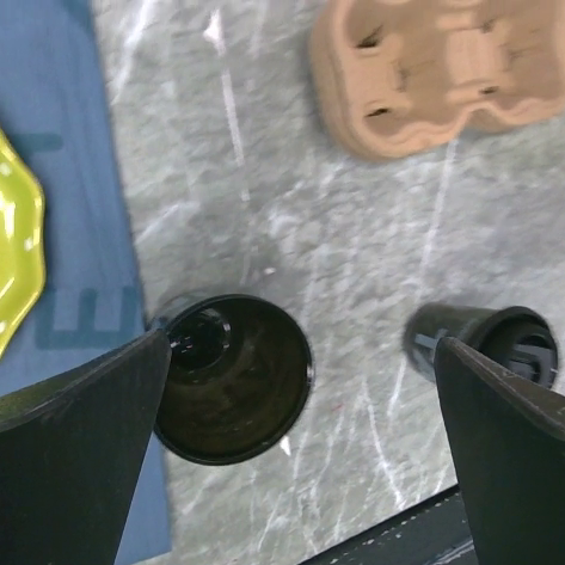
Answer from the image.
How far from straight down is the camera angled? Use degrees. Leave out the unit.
24
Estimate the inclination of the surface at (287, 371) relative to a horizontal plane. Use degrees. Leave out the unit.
84
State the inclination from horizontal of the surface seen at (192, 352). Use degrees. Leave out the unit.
5
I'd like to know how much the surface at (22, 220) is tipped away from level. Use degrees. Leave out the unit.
31
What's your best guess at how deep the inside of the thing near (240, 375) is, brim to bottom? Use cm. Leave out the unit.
8.9
